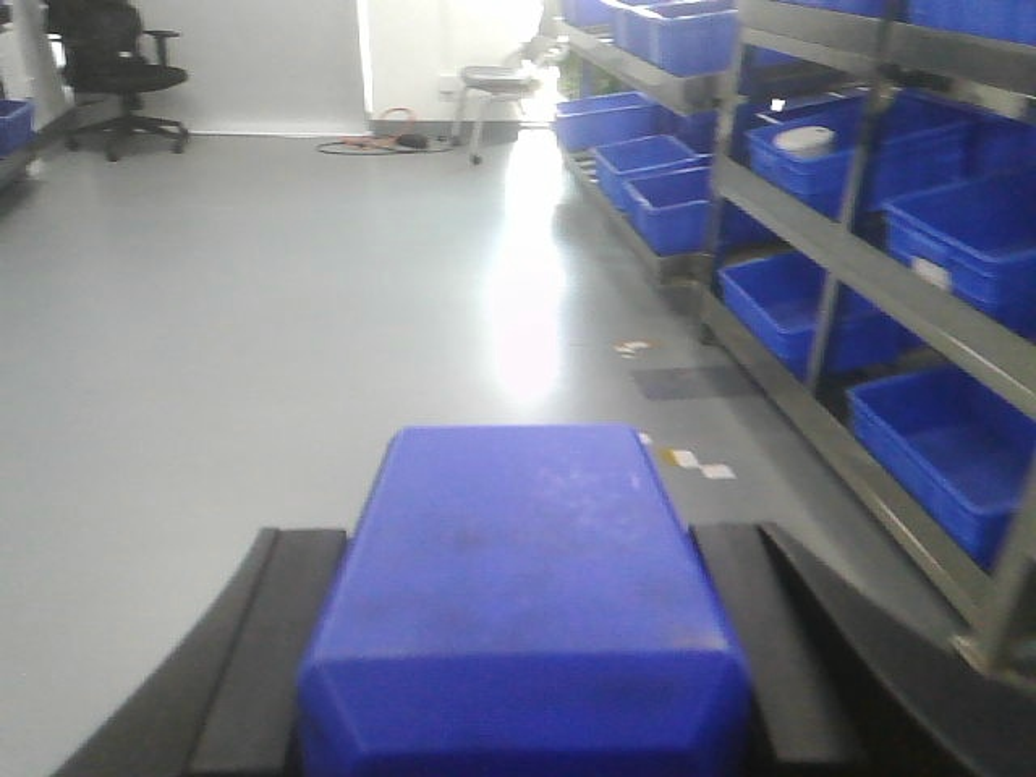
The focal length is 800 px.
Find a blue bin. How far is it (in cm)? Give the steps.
Position in the image: (523, 622)
Opposite edges: (327, 601), (717, 601)
Apparent span = 717 − 327 = 390 px
Actual span ≈ 4.2 cm
Distance = focal length × actual span ÷ apparent span = 800 × 4.2 ÷ 390 = 8.6 cm
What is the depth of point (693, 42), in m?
2.205
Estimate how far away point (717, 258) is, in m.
2.252
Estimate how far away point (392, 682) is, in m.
0.076
